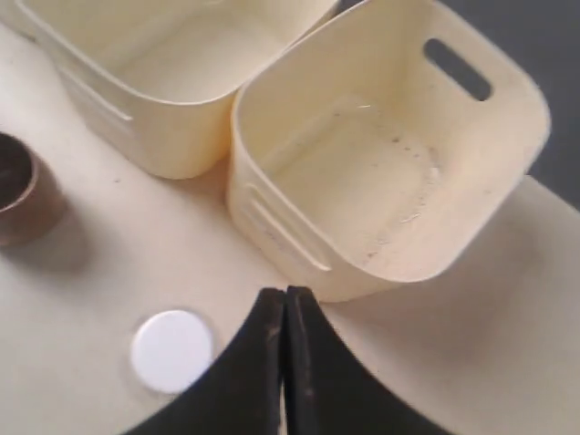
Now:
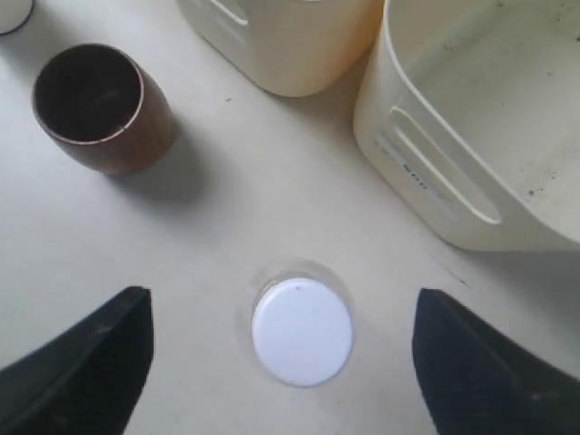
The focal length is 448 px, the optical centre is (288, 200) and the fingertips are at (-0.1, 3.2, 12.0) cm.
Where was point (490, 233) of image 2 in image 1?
[331, 280]
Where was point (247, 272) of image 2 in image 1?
[129, 320]
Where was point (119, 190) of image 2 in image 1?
[6, 261]
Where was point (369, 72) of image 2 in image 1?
[231, 159]
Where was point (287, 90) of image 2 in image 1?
[169, 174]
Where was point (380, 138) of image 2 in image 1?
[244, 210]
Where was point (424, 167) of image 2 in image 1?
[277, 231]
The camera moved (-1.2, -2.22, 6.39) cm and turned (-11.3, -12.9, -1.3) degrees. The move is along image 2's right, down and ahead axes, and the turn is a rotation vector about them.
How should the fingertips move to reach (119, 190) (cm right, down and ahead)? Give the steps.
In image 1: (6, 261)
Lens distortion: small
With the camera's turn undone = (6, 261) rotated by (11.3, 12.9, 1.3) degrees = (132, 166)
Disparity in y = 166 − 190 = -24 px
Pixels from centre = 166 − 200 = -34 px
Depth = (focal length × move down − pixels from centre × move ahead) ÷ disparity = (448 × (-2.22) − (-34) × 6.39) ÷ (-24) = (-994.56 − (-217.26)) ÷ (-24) = -777.3 ÷ (-24) = 32.4 cm
Right of the camera = (x − centre x) × depth ÷ focal length = (119 − 288) × 32.4 ÷ 448 = -12.2 cm
Down from the camera = (y − centre y) × depth ÷ focal length = (190 − 200) × 32.4 ÷ 448 = -0.7 cm
Offset = (right, down, depth) − fingertips = (-12.2, -0.7, 32.4) − (-0.1, 3.2, 12.0) = (-12.1, -3.9, 20.4) cm
Between the fingers? no
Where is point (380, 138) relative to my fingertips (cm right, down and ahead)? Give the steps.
In image 1: (244, 210)
Lens distortion: small
With the camera's turn undone = (244, 210) rotated by (11.3, 12.9, 1.3) degrees = (347, 120)
Disparity in x = 347 − 380 = -33 px
Pixels from centre = 347 − 288 = 59 px
Depth = (focal length × move right − pixels from centre × move ahead) ÷ disparity = (448 × (-1.2) − 59 × 6.39) ÷ (-33) = (-537.6 − 377.01) ÷ (-33) = -914.61 ÷ (-33) = 27.7 cm
Right of the camera = (x − centre x) × depth ÷ focal length = (380 − 288) × 27.7 ÷ 448 = 5.7 cm
Down from the camera = (y − centre y) × depth ÷ focal length = (138 − 200) × 27.7 ÷ 448 = -3.8 cm
Offset = (right, down, depth) − fingertips = (5.7, -3.8, 27.7) − (-0.1, 3.2, 12.0) = (5.8, -7.0, 15.7) cm
Between the fingers? no
